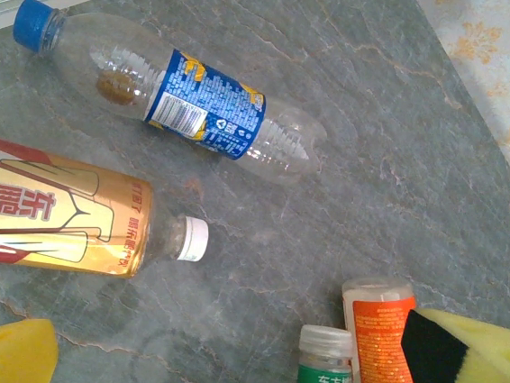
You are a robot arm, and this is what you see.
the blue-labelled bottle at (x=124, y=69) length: 9.2 inches
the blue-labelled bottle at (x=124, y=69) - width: 2.1 inches
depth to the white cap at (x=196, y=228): 9.4 inches
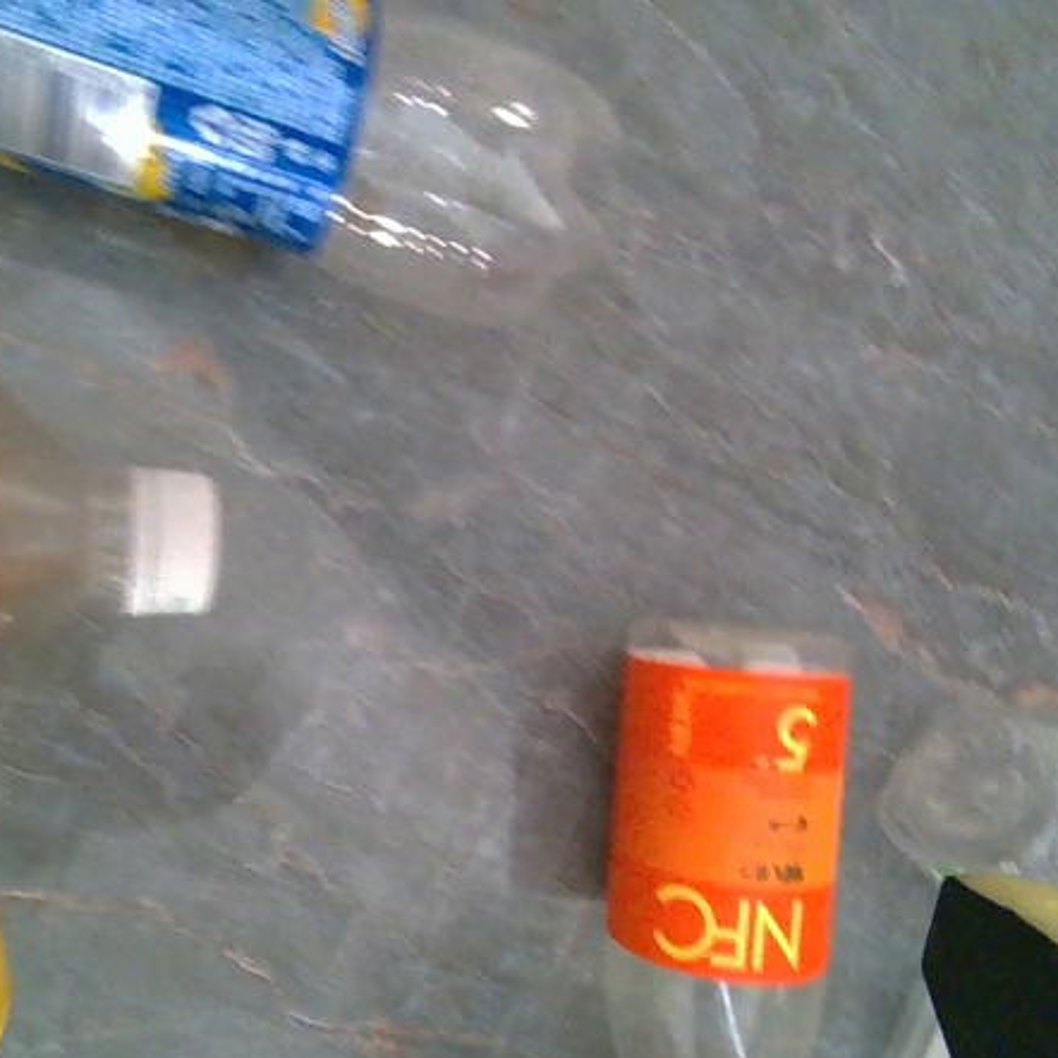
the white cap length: 1.1 inches
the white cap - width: 0.7 inches
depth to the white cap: 7.3 inches
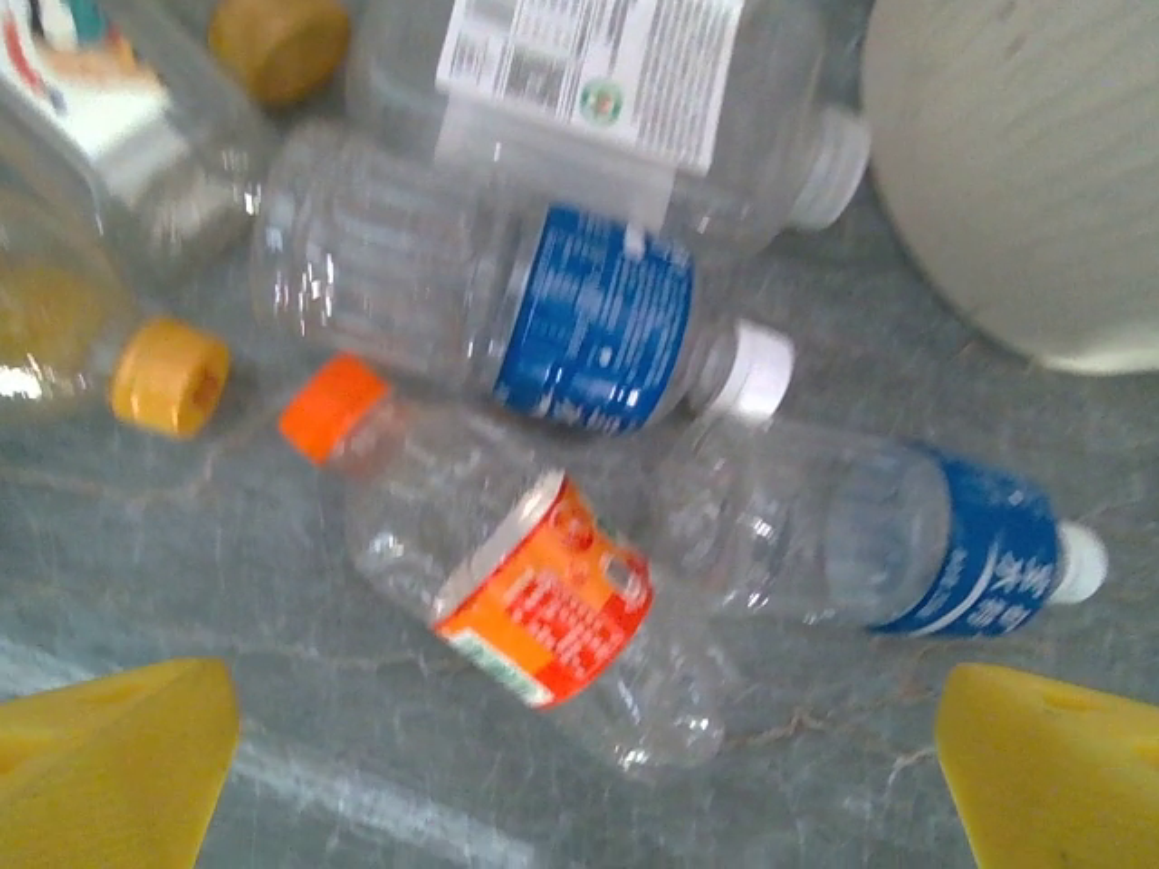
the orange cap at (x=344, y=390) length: 1.2 inches
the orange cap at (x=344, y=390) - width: 0.7 inches
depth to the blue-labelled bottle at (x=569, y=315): 7.6 inches
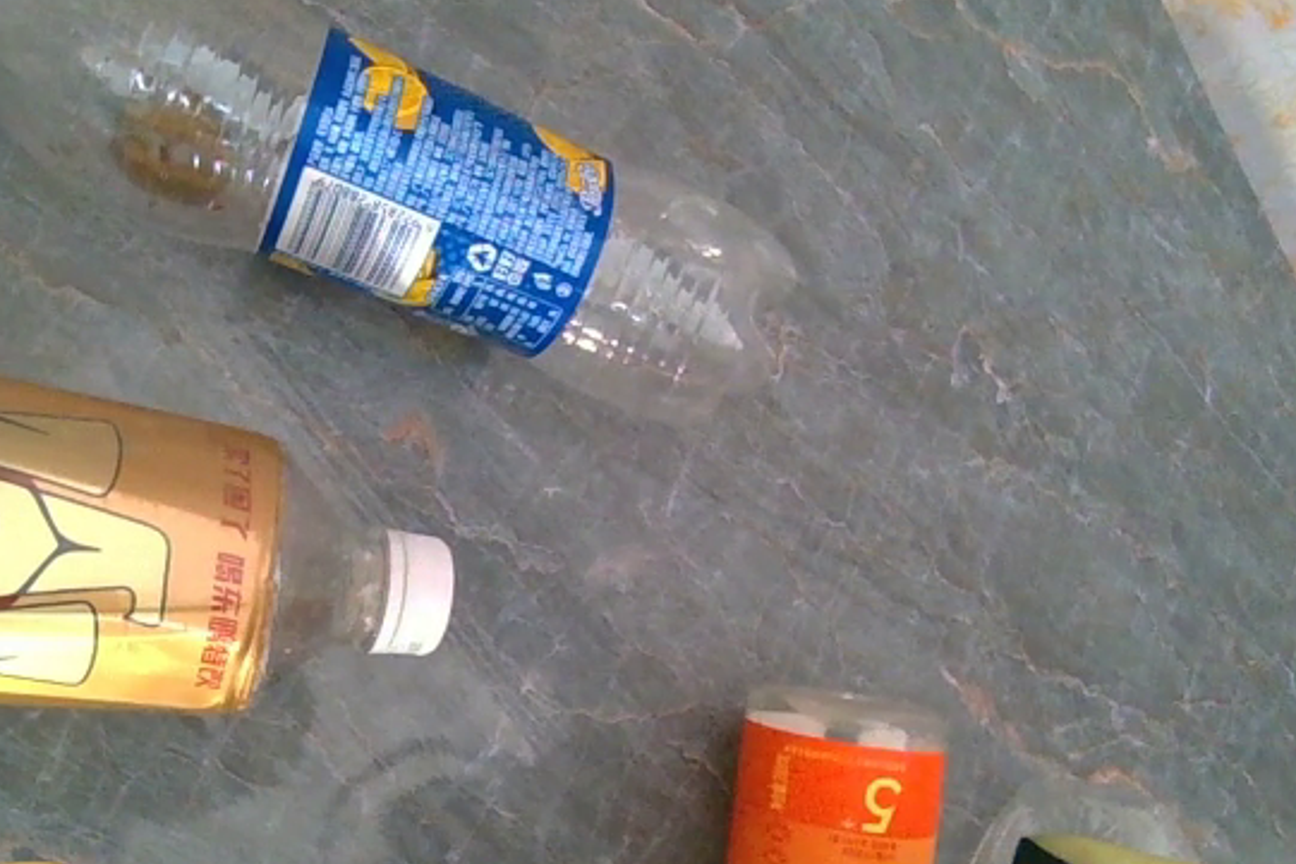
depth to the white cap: 8.8 inches
